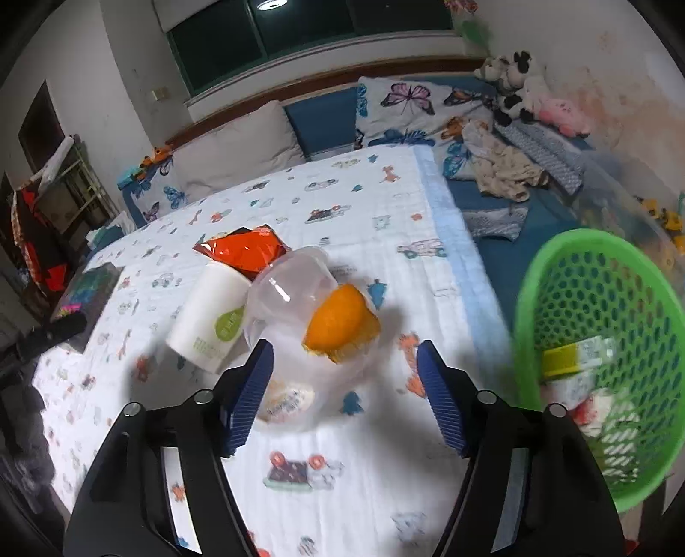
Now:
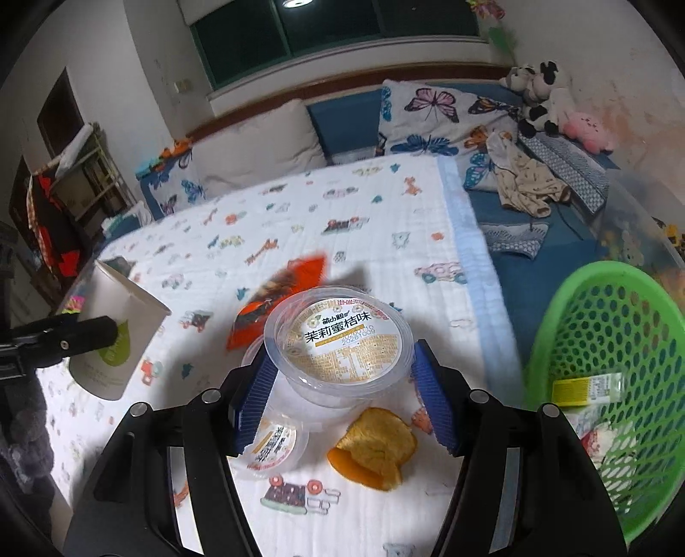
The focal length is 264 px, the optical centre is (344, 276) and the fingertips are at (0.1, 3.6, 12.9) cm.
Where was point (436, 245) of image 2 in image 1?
[415, 224]
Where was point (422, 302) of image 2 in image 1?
[406, 276]
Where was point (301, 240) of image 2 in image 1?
[286, 230]
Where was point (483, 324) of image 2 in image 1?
[466, 291]
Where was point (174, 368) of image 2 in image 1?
[169, 362]
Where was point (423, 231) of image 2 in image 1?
[403, 213]
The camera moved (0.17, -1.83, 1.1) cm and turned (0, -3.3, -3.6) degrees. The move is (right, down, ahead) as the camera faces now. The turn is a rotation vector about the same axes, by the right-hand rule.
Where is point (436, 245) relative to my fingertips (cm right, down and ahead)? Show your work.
Same point in image 1: (415, 224)
Lens distortion: small
Without the rotation = (415, 224) rotated by (0, 3.3, 3.6) degrees = (435, 228)
Shift in y = 228 − 245 = -17 px
Pixels from centre = 228 − 276 = -48 px
Depth = (focal length × move down − pixels from centre × move ahead) / shift = (264 × (-1.83) − (-48) × 1.1) / (-17) = (-483.12 − (-52.8)) / (-17) = -430.32 / (-17) = 25.3 cm
Right of the camera ≈ 9.1 cm
Down from the camera ≈ -3.1 cm
Offset = (right, down, depth) − fingertips = (9.1, -3.1, 25.3) − (0.1, 3.6, 12.9) = (9.0, -6.7, 12.4) cm
Would closing now pinch that exact spot? no
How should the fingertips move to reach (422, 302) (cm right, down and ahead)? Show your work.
Same point in image 1: (406, 276)
Lens distortion: small
Without the rotation = (406, 276) rotated by (0, 3.3, 3.6) degrees = (422, 280)
Shift in y = 280 − 302 = -22 px
Pixels from centre = 280 − 276 = 4 px
Depth = (focal length × move down − pixels from centre × move ahead) / shift = (264 × (-1.83) − 4 × 1.1) / (-22) = (-483.12 − 4.4) / (-22) = -487.52 / (-22) = 22.2 cm
Right of the camera ≈ 6.7 cm
Down from the camera ≈ 2.3 cm
Offset = (right, down, depth) − fingertips = (6.7, 2.3, 22.2) − (0.1, 3.6, 12.9) = (6.6, -1.3, 9.3) cm
Would closing now pinch that exact spot? no
